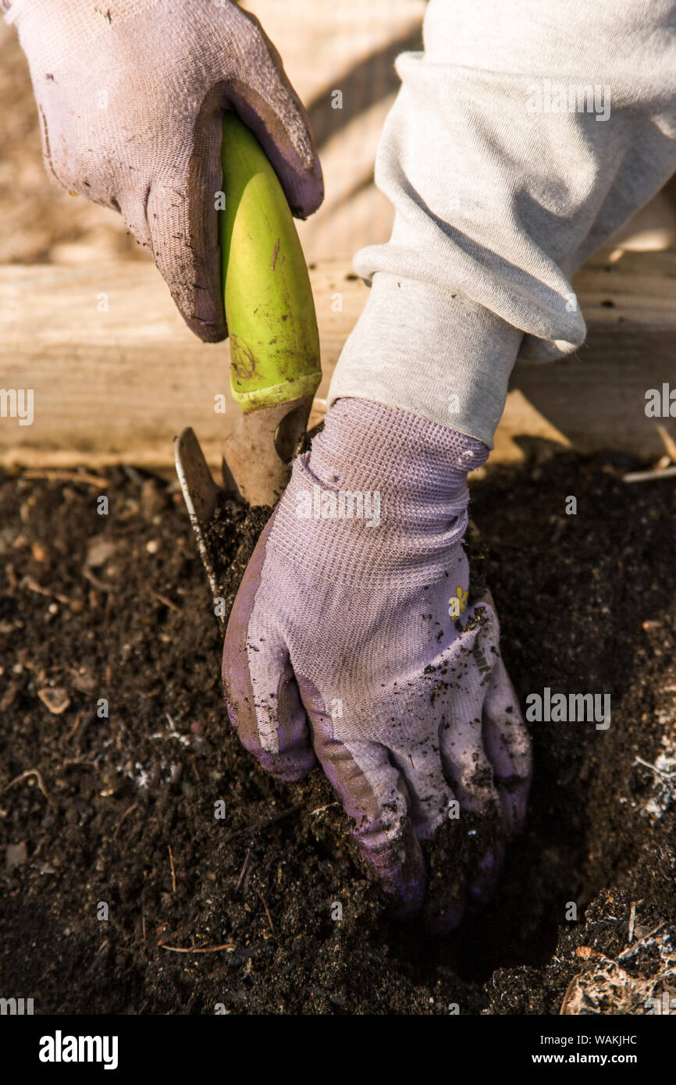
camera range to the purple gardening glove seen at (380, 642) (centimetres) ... 40.0
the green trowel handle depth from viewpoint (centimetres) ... 38.1
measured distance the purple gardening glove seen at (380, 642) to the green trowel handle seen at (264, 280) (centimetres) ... 15.6
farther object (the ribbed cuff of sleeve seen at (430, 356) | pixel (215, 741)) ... pixel (215, 741)
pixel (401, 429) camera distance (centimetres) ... 38.0
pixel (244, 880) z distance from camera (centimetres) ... 41.2
